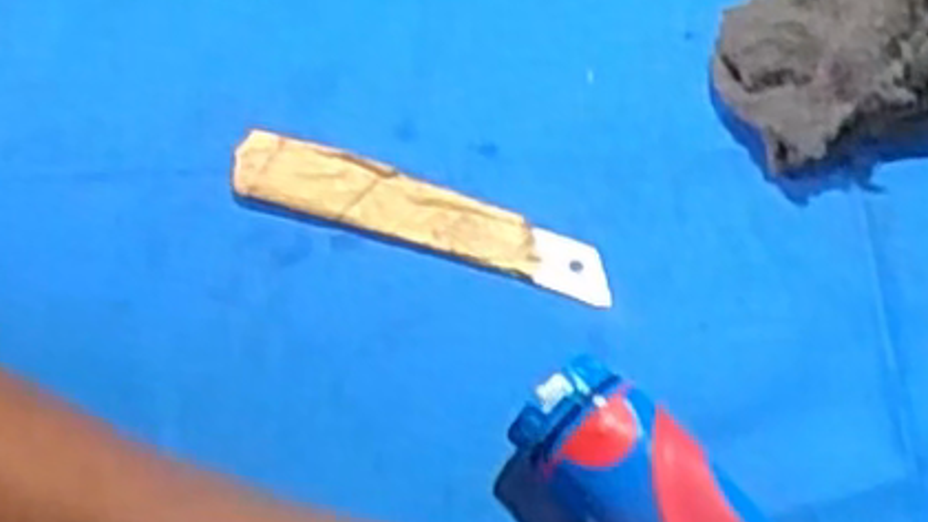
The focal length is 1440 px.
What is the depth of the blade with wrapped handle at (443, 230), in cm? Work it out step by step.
Edges: (232, 156), (606, 271)
Real span ≈ 12.0 cm
Span in the image = √((606 - 232)² + (271 - 156)²) = 391 px
Distance from the camera = focal length · real span / span in the image = 1440 · 12.0 / 391 = 44.2 cm
